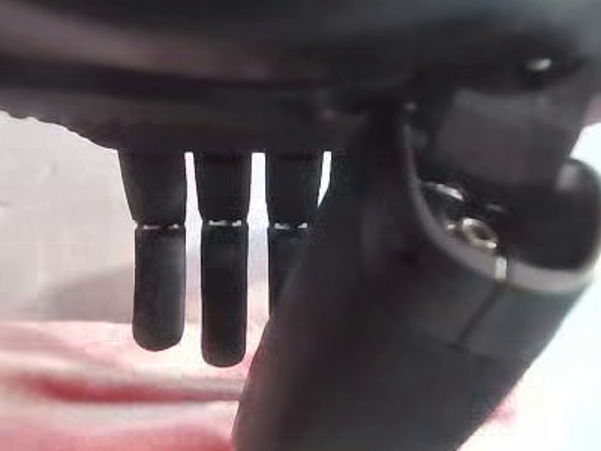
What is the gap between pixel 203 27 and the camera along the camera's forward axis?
0.050 m

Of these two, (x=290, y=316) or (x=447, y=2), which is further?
(x=290, y=316)

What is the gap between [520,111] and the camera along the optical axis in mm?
54

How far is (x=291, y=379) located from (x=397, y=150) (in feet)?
0.129

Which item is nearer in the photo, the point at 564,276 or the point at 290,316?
the point at 564,276

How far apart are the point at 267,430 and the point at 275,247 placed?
5.7 cm

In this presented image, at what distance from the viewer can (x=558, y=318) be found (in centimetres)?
5.0

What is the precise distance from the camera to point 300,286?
0.067m

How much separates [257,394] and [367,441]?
24 millimetres

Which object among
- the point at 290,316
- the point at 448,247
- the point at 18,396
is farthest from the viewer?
the point at 18,396

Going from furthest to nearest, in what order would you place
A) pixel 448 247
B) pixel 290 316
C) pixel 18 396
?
pixel 18 396 > pixel 290 316 > pixel 448 247

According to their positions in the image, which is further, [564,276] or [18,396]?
[18,396]

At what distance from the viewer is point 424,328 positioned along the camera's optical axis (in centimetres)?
5.0

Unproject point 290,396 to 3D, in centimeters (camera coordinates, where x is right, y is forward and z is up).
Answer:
(-0.2, 7.3, -2.8)

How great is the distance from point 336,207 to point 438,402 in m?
0.028

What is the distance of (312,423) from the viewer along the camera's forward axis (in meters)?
0.071

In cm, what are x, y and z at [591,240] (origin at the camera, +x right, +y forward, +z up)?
(3.3, 5.3, -0.2)

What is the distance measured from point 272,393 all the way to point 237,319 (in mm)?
59

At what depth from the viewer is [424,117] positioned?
0.055 m

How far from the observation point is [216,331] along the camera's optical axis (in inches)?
5.25

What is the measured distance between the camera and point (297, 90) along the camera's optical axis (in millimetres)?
57

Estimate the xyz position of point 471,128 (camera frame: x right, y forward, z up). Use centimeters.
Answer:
(2.0, 5.4, 1.1)

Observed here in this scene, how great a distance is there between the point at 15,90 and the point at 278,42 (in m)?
0.039
